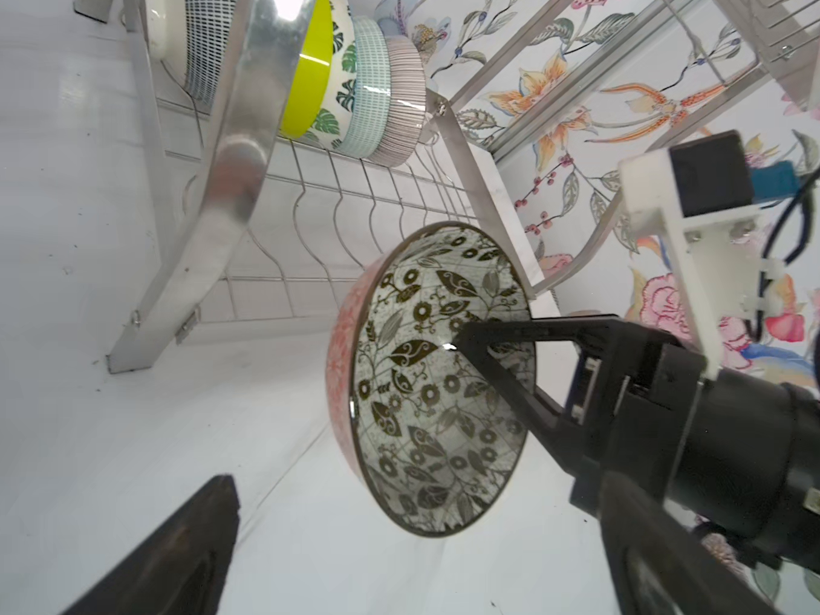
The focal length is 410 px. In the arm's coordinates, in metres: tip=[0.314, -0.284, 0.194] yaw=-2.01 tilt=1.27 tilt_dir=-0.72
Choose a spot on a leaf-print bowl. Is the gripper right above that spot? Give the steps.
Leaf-print bowl: at (427, 430)
Where the gripper would land: (165, 577)
Gap right in the image: about 0.072 m
Gap up in the image: about 0.053 m
Image right, in the arm's axes = (cos(yaw), sin(yaw)) = (cos(-2.01), sin(-2.01)) = (-0.425, -0.905)
Image up, in the arm's axes = (-sin(yaw), cos(yaw)) = (0.905, -0.425)
Move = gap right * image right + gap up * image up = 0.072 * (-0.425, -0.905) + 0.053 * (0.905, -0.425) = (0.017, -0.088) m
Goal = tip + move = (0.314, -0.284) + (0.017, -0.088) = (0.331, -0.372) m
Distance to move = sqrt(0.017^2 + (-0.088)^2) = 0.090 m
Lined up (within 0.02 m)? 0.090 >= 0.02, so no
